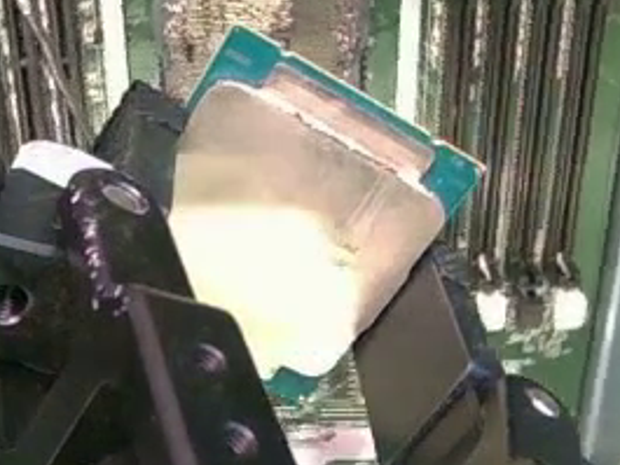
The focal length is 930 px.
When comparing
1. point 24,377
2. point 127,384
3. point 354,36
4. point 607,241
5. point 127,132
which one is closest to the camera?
point 127,384

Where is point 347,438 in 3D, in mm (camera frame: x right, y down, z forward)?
(11, 62, 279)

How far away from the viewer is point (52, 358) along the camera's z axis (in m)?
0.106

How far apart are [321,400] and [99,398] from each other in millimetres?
188

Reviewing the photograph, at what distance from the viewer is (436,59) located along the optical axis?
230 mm

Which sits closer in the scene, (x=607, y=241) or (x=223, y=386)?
(x=223, y=386)

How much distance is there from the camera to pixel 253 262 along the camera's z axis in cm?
14.6

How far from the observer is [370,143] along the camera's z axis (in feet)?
0.469

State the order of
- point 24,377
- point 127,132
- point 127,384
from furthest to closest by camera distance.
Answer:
point 127,132 → point 24,377 → point 127,384

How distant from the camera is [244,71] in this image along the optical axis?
0.447 ft

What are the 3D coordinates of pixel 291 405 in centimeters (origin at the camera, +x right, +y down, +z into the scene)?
(-0.6, 5.0, 26.8)

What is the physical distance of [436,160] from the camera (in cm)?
14.5

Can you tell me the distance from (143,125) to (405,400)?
57 mm

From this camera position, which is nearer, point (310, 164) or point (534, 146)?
point (310, 164)

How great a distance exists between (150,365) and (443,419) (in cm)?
6.2

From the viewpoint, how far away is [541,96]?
0.774 feet

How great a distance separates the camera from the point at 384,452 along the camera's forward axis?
0.137 metres

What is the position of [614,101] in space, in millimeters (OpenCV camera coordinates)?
(75, -32, 238)

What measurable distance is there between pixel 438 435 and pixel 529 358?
14.8 cm

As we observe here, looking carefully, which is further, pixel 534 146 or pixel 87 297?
pixel 534 146

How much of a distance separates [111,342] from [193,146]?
5.3cm

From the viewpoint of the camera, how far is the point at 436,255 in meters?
0.151
